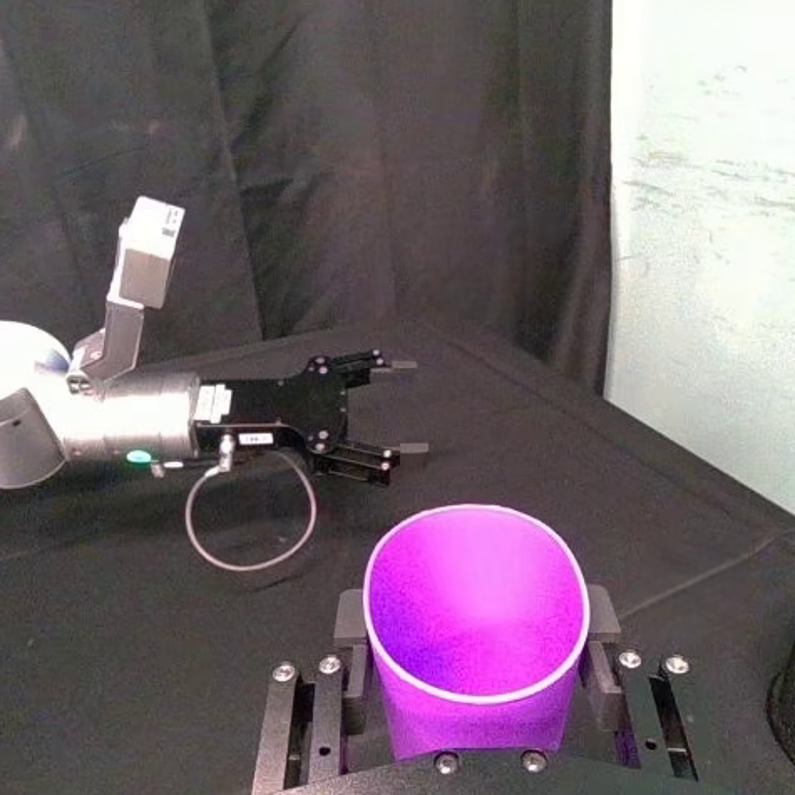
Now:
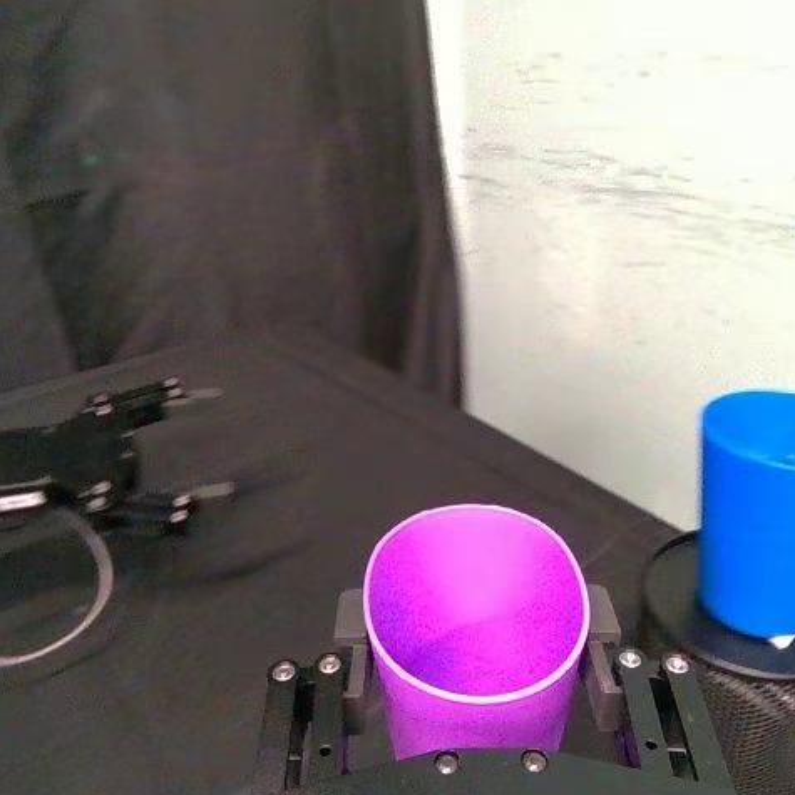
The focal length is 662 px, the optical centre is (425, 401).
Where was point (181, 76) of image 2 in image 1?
[380, 80]
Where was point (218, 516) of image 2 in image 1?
[394, 477]
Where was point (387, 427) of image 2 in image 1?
[545, 416]
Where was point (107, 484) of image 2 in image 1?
[326, 432]
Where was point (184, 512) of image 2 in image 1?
[389, 464]
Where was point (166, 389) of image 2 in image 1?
[373, 357]
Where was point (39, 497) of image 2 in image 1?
[270, 438]
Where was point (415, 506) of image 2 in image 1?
[573, 489]
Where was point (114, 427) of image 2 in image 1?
[330, 386]
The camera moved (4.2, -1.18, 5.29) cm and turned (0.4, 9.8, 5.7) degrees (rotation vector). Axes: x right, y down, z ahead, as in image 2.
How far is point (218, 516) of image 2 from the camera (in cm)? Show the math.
In image 1: (394, 477)
Lens distortion: small
Corrected for the turn = (394, 477) rotated by (-0.4, -9.8, -5.7) degrees = (287, 492)
Shift in x = 287 - 218 = 69 px
Pixels from centre = 287 - 425 = -138 px
Depth = (focal length * move right - pixels from centre * move ahead) / shift = (662 * 4.2 - (-138) * 5.29) / 69 = (2780.4 - (-730.02)) / 69 = 3510.42 / 69 = 50.9 cm
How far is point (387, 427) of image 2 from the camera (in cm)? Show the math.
In image 1: (545, 416)
Lens distortion: small
Corrected for the turn = (545, 416) rotated by (-0.4, -9.8, -5.7) degrees = (432, 414)
Shift in x = 432 - 387 = 45 px
Pixels from centre = 432 - 425 = 7 px
Depth = (focal length * move right - pixels from centre * move ahead) / shift = (662 * 4.2 - 7 * 5.29) / 45 = (2780.4 - 37.03) / 45 = 2743.37 / 45 = 61.0 cm
